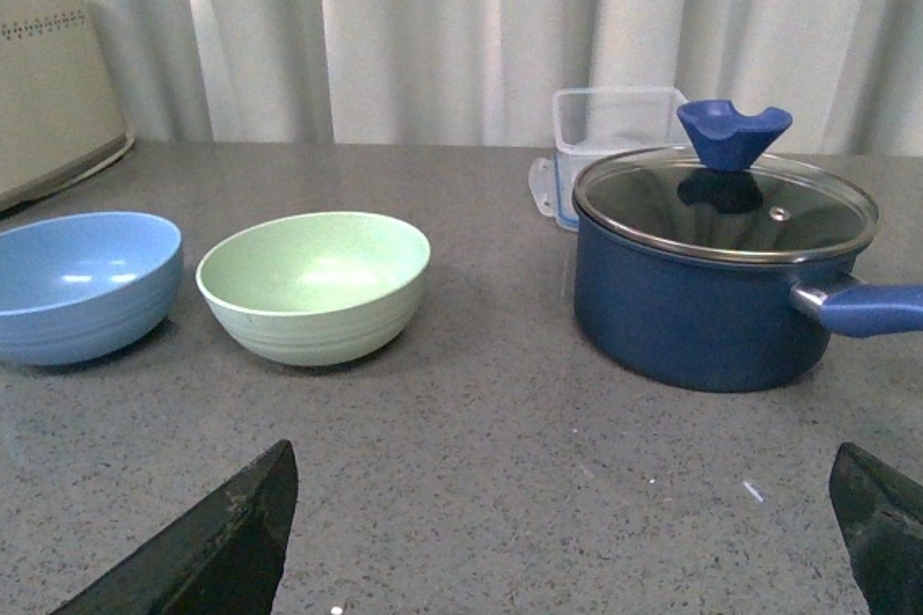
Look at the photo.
How far must the end effector move forward until its tips are level with the blue bowl at (93, 304), in centimeters? -> 22.6 cm
Does the end effector need a leftward or rightward shift to align with the blue bowl at (93, 304)? -> left
Determine if the blue handle at (858, 312) is positioned left of the end effector. Answer yes or no. -> no
Hey, is the green bowl at (318, 287) within 70 cm of your fingertips right now? Answer yes or no. -> yes
Compute the depth of the blue handle at (858, 312) in camera coordinates. In centimeters, please. -> 29.3 cm
